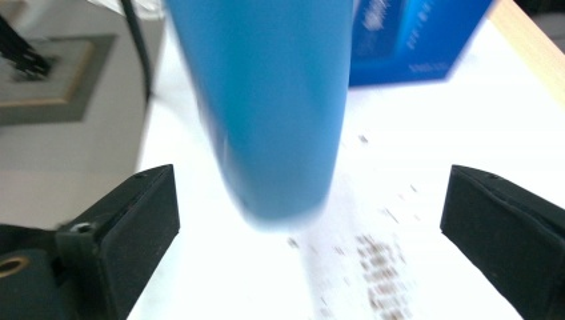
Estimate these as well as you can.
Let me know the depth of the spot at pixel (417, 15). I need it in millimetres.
292
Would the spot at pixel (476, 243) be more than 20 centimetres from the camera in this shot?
No
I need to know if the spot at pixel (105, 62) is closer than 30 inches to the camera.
No
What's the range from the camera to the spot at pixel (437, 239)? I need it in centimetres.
27.0
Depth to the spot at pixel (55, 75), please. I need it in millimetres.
1339
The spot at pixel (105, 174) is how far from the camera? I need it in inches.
42.9
